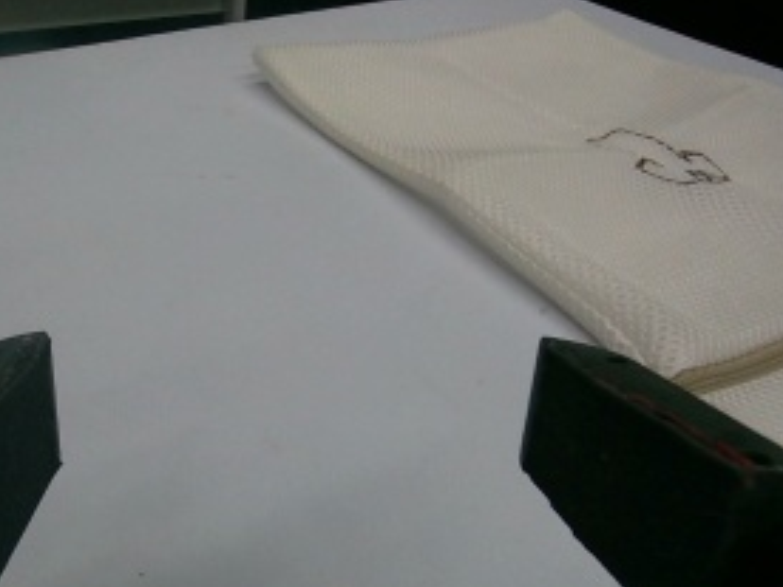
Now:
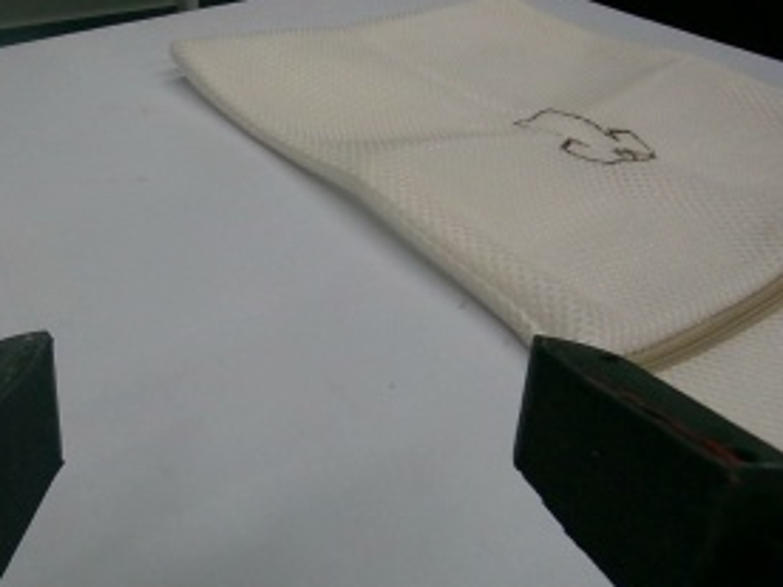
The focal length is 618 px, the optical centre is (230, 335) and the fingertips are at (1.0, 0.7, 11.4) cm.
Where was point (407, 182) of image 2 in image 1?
[490, 192]
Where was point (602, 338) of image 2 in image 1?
[687, 348]
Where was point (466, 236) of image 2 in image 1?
[551, 245]
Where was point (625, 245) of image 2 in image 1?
[703, 262]
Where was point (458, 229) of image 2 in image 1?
[541, 238]
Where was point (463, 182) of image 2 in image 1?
[543, 195]
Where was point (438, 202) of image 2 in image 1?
[520, 212]
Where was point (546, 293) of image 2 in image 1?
[630, 302]
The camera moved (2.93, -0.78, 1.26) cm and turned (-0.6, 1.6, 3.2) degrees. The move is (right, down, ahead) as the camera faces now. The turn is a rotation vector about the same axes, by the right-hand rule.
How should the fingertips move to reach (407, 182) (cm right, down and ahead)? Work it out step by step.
In image 1: (490, 192)
Lens distortion: small
With the camera's turn undone = (490, 192) rotated by (0.6, -1.6, -3.2) degrees = (462, 173)
Disparity in x = 462 − 407 = 55 px
Pixels from centre = 462 − 230 = 232 px
Depth = (focal length × move right − pixels from centre × move ahead) ÷ disparity = (618 × 2.93 − 232 × 1.26) ÷ 55 = (1810.74 − 292.32) ÷ 55 = 1518.42 ÷ 55 = 27.6 cm
Right of the camera = (x − centre x) × depth ÷ focal length = (407 − 230) × 27.6 ÷ 618 = 7.9 cm
Down from the camera = (y − centre y) × depth ÷ focal length = (182 − 335) × 27.6 ÷ 618 = -6.8 cm
Offset = (right, down, depth) − fingertips = (7.9, -6.8, 27.6) − (1.0, 0.7, 11.4) = (6.9, -7.5, 16.2) cm
Would the fingertips close on that exact spot? no
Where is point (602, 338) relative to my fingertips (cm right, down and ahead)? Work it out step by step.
In image 1: (687, 348)
Lens distortion: small
With the camera's turn undone = (687, 348) rotated by (0.6, -1.6, -3.2) degrees = (661, 317)
Disparity in x = 661 − 602 = 59 px
Pixels from centre = 661 − 230 = 431 px
Depth = (focal length × move right − pixels from centre × move ahead) ÷ disparity = (618 × 2.93 − 431 × 1.26) ÷ 59 = (1810.74 − 543.06) ÷ 59 = 1267.68 ÷ 59 = 21.5 cm
Right of the camera ≈ 13.1 cm
Down from the camera ≈ 0.1 cm
Offset = (right, down, depth) − fingertips = (13.1, 0.1, 21.5) − (1.0, 0.7, 11.4) = (12.1, -0.6, 10.1) cm
Would the fingertips close on that exact spot? no
